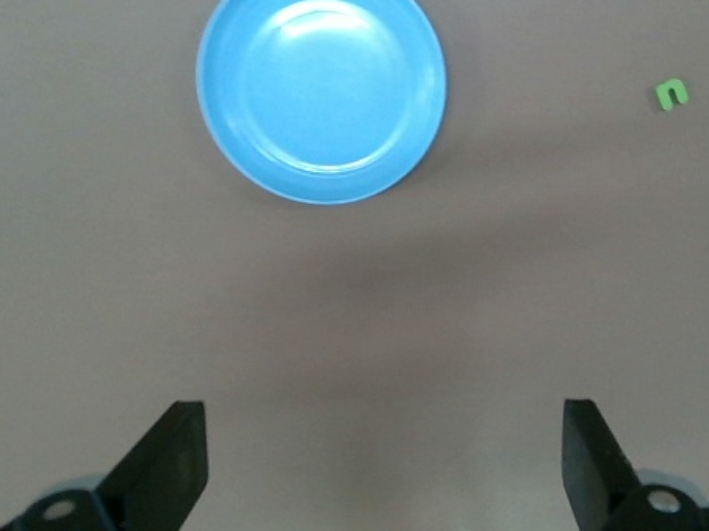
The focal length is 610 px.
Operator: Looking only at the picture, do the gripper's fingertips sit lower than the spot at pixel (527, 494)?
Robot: no
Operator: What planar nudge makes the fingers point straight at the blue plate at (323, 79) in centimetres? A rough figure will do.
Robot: 7 to the left and 12 up
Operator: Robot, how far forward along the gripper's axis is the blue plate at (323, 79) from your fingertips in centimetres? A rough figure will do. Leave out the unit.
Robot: 35
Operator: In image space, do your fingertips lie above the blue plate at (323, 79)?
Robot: no
